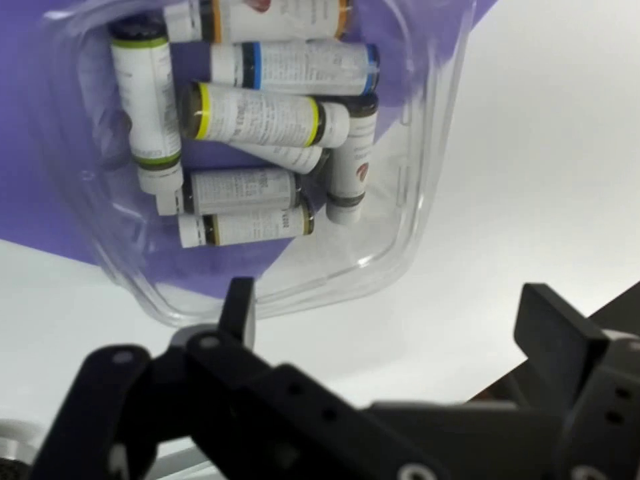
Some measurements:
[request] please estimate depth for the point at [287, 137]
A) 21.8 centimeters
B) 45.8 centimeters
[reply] A
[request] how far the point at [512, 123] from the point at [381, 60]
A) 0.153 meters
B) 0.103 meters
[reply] B
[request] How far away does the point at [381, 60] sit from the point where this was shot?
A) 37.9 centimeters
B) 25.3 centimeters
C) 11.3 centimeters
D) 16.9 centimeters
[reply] B
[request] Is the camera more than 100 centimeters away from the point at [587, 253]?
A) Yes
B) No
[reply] B
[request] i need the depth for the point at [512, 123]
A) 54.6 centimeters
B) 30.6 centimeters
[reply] B
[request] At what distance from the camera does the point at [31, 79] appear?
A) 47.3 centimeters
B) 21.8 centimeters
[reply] B
